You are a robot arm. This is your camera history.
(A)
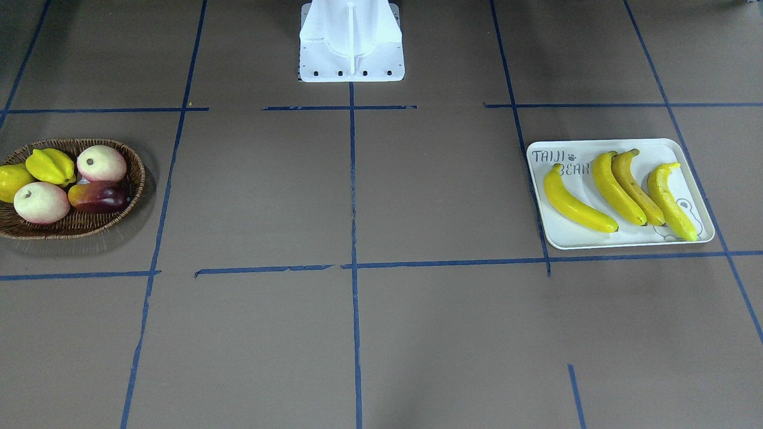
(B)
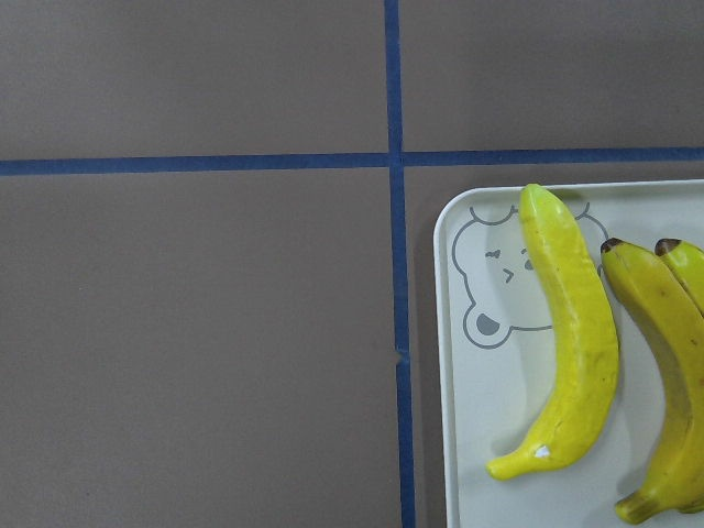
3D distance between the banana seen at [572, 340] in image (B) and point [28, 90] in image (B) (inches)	15.5
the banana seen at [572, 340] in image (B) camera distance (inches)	13.3
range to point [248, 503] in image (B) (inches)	13.7
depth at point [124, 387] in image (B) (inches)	13.5
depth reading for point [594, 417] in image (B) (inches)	13.3
